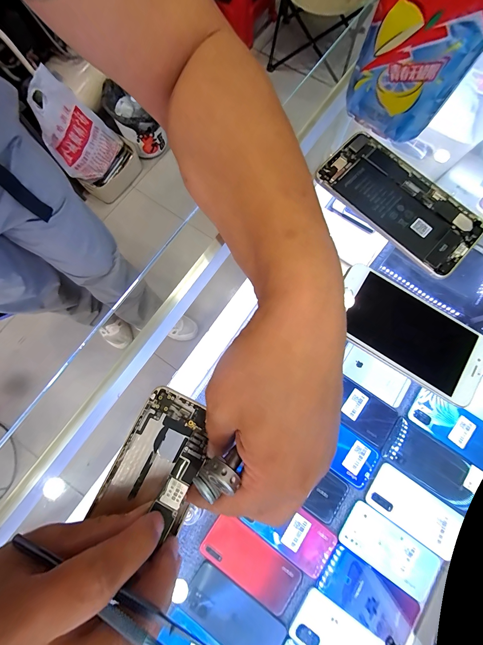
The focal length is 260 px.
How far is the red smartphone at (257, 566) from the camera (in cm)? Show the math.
Edges: (211, 527), (292, 596)
Real size parallel to the image plane ≈ 17.5 cm
Size in the image = √((292 - 211)² + (596 - 527)²) = 106 px
Distance from the camera = focal length · real size / size in the image = 260 · 17.5 / 106 = 42.9 cm
